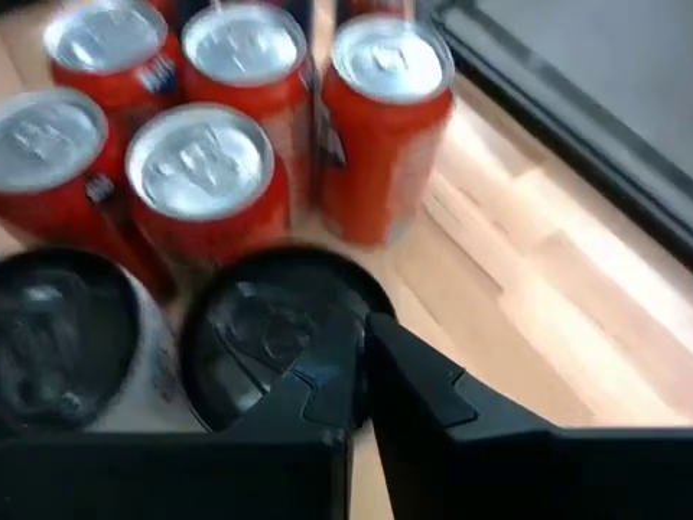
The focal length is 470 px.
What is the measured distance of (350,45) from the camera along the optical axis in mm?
215

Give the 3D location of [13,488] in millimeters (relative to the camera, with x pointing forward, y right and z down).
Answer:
(33, -25, 17)

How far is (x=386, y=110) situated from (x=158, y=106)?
0.358 feet

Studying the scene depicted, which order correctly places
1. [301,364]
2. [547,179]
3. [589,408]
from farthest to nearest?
[547,179], [589,408], [301,364]

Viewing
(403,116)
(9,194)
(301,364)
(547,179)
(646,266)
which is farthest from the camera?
(547,179)

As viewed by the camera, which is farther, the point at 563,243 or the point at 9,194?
the point at 563,243

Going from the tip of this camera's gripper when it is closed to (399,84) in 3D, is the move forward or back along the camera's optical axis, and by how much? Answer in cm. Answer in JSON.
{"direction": "forward", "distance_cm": 9.5}

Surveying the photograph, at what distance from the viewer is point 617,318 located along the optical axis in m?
0.340

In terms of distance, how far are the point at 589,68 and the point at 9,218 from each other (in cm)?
61.5

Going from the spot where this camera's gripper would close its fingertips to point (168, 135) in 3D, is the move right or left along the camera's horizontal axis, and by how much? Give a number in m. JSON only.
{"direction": "left", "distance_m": 0.076}

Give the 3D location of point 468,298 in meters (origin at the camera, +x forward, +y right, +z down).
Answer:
(0.341, 0.087, 0.027)

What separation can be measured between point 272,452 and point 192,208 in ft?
0.479

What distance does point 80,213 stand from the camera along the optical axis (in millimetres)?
179

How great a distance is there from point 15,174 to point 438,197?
0.955 ft

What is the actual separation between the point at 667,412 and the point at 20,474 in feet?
1.214

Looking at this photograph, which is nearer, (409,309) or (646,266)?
(409,309)

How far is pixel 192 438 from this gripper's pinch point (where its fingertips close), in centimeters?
7.7

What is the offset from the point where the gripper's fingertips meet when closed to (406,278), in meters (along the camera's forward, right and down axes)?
(0.235, 0.038, -0.005)

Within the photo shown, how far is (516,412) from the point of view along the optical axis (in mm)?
63

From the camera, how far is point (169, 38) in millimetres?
218

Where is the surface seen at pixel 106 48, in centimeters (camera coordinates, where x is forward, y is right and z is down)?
(20.6, -11.0, -9.6)

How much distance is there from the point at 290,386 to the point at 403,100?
0.160 m

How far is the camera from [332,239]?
32.6 cm

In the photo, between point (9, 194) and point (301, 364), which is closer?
point (301, 364)

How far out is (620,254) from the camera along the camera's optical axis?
365 mm

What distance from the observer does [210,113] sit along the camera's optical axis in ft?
0.614

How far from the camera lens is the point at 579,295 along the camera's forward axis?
347 millimetres
